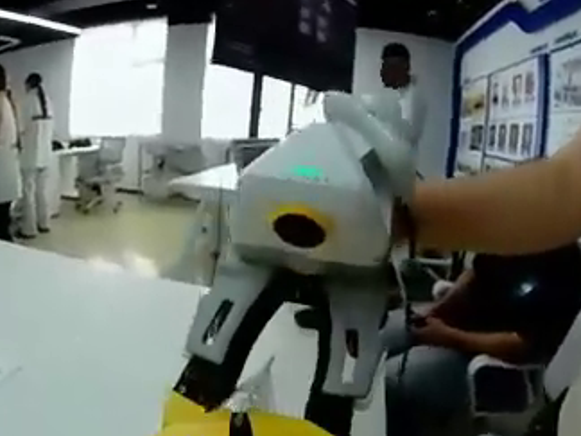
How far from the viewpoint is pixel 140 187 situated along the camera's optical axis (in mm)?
4913

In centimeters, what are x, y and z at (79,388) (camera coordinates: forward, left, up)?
(45.8, 30.5, -25.4)

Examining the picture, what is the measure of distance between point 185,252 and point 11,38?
521.2 centimetres

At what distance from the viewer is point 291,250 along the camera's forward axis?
0.17m

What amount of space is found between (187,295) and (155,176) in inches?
174.86

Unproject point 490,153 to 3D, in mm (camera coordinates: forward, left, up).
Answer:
(3030, -1799, 578)

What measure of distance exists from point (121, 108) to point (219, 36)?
5.03 metres

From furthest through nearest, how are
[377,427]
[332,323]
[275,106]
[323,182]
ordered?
[275,106] > [377,427] > [332,323] > [323,182]

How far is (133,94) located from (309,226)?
5.61m

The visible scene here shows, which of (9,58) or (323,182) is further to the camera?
(9,58)

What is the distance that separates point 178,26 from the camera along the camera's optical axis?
15.629 ft

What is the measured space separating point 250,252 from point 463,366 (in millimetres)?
1060

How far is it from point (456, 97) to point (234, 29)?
165.27 inches

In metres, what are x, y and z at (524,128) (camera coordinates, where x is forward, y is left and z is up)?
(2.331, -1.719, 0.651)

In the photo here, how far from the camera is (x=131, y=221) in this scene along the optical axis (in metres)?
4.04

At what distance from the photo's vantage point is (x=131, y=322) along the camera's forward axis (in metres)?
0.68

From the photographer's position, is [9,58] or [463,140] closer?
[463,140]

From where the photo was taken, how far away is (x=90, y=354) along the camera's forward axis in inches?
21.47

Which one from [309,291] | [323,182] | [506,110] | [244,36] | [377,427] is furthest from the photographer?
[506,110]

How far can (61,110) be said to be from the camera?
505.8 cm

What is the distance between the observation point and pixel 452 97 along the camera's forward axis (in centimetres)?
434.2

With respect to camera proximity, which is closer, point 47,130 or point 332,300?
point 332,300

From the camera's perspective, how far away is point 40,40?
485.7 cm
